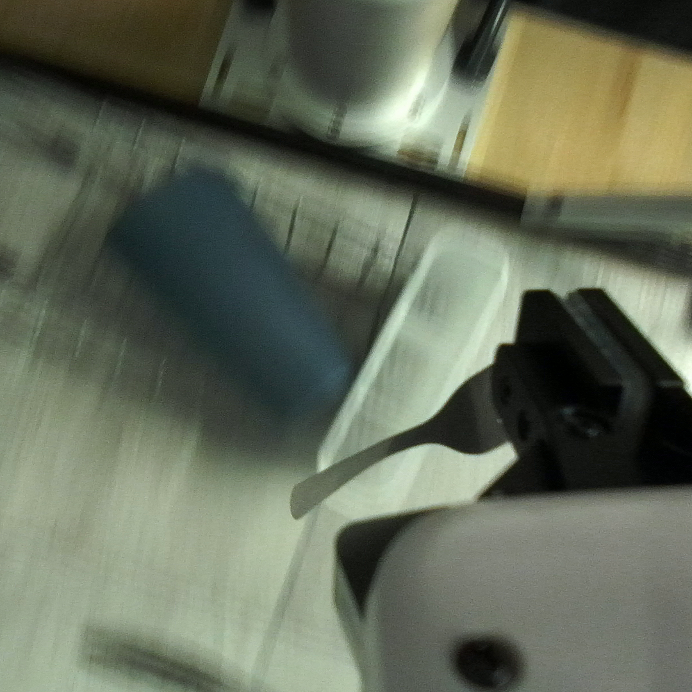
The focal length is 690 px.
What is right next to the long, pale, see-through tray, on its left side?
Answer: The blue cup
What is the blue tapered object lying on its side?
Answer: A cup
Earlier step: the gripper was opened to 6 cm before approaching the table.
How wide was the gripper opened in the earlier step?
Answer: The gripper was opened to 6 cm.
Whats the length of the blue cup near x=239, y=302
Round it.
Answer: approx. 6 inches
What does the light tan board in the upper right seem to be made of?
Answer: It seems to be made of wood.
